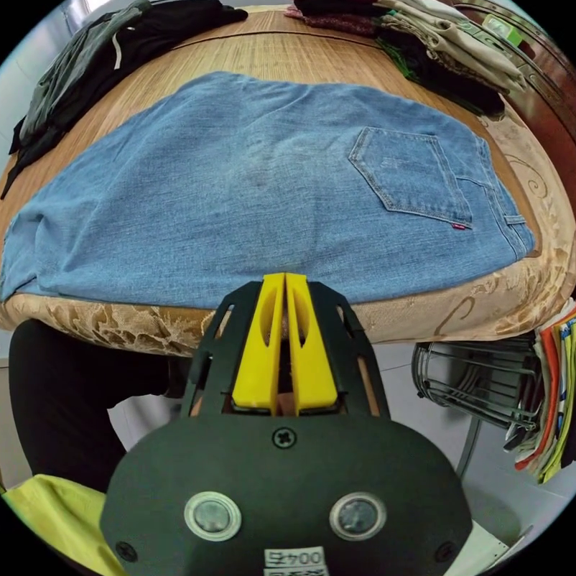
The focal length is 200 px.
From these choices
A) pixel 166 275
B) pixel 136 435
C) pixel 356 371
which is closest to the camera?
pixel 356 371

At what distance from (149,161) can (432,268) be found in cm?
30.2

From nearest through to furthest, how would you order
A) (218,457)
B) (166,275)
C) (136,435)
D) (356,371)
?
(218,457) < (356,371) < (166,275) < (136,435)

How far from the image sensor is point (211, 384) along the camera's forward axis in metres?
0.063

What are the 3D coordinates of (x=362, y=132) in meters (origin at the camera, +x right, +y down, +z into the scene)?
(0.088, -0.182, 0.186)

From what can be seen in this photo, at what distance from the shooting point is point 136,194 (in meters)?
0.162

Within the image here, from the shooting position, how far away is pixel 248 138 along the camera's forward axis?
0.179 meters

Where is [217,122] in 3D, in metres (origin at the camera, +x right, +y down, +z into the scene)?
(-0.081, -0.191, 0.177)

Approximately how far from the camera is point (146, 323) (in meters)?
0.173

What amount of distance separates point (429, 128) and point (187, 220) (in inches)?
13.45

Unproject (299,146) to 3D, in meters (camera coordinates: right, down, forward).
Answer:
(0.012, -0.145, 0.178)

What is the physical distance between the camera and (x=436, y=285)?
0.145m

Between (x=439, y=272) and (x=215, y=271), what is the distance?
0.642 feet

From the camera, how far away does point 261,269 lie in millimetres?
167

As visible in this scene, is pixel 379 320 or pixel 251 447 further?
pixel 379 320

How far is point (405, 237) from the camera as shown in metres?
0.161

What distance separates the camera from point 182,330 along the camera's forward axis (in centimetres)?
17.8

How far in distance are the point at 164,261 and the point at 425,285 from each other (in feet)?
0.742

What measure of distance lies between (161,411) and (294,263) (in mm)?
803

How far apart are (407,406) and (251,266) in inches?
34.10

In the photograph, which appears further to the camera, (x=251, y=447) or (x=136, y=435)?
(x=136, y=435)

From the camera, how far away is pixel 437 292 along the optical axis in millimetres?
172
